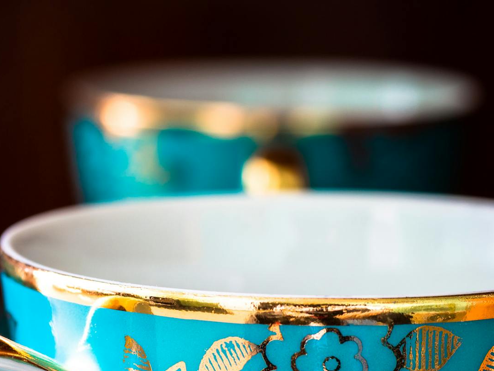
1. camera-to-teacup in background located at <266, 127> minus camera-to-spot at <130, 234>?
Roughly 49 mm
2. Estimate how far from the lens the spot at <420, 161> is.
Roughly 316 mm
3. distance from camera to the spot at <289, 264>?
Roughly 271 mm
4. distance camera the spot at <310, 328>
Roughly 214 mm
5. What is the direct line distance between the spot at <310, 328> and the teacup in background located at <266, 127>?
Roughly 105 mm
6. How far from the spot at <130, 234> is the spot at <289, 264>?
Roughly 28 mm
